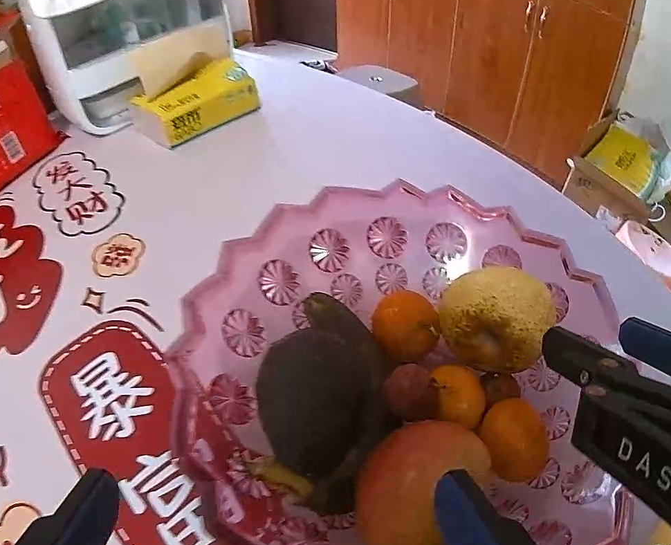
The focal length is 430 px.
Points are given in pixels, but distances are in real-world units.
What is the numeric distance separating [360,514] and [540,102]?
69.95 inches

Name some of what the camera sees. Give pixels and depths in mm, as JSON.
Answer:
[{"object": "yellow pear", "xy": [496, 313], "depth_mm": 218}, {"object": "white appliance", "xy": [125, 43], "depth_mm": 439}, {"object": "yellow tissue box", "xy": [198, 101], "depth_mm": 447}, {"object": "avocado", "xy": [316, 401], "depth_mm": 185}, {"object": "red apple", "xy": [405, 498], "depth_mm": 149}, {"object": "pink scalloped fruit bowl", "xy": [413, 222], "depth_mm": 298}]

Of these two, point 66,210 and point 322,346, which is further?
point 66,210

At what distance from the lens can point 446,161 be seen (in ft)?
1.486

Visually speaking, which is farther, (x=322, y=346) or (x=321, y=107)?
(x=321, y=107)

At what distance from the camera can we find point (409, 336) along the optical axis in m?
0.251

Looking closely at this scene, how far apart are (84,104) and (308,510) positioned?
1.711 feet

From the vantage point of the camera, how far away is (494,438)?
20.0 centimetres

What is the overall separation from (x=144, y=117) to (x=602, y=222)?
4.841ft

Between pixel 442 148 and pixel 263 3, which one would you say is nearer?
pixel 442 148

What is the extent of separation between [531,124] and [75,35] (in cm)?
167.4

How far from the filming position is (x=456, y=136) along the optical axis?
49.5cm

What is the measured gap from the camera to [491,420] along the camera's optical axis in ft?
0.682

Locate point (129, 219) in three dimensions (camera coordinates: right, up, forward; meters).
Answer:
(-0.194, 0.058, 0.374)

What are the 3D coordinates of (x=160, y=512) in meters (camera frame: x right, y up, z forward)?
(-0.099, -0.136, 0.201)

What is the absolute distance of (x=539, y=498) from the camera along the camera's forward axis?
0.190m

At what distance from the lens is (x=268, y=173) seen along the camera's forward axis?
1.382ft

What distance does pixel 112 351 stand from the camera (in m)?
0.275
